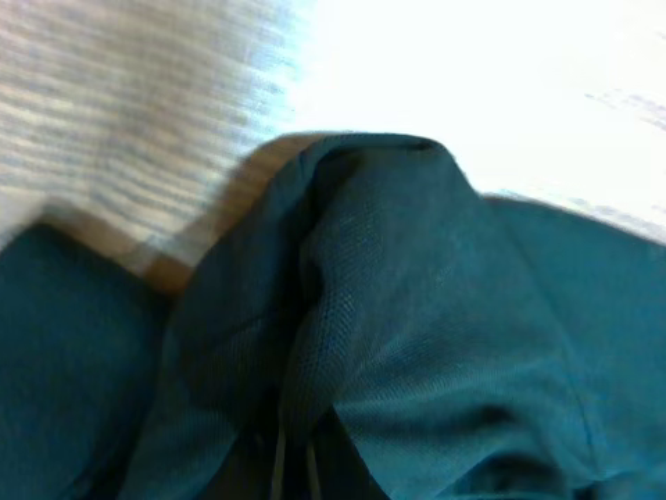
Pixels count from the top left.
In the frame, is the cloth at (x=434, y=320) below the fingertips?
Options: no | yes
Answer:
no
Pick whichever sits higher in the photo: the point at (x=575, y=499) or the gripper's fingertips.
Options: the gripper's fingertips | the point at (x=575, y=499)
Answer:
the gripper's fingertips
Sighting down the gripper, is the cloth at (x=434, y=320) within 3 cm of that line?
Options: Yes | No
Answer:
No
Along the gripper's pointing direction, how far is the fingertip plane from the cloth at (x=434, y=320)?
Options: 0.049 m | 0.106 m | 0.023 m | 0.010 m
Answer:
0.049 m
